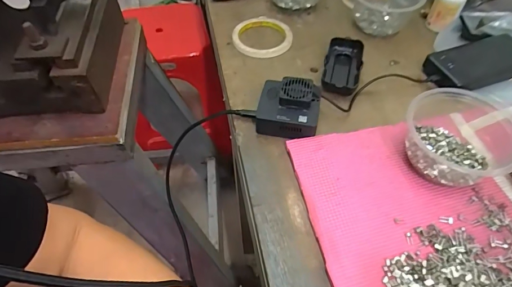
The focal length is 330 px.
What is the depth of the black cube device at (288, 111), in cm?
43.6
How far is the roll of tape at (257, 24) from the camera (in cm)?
56.1
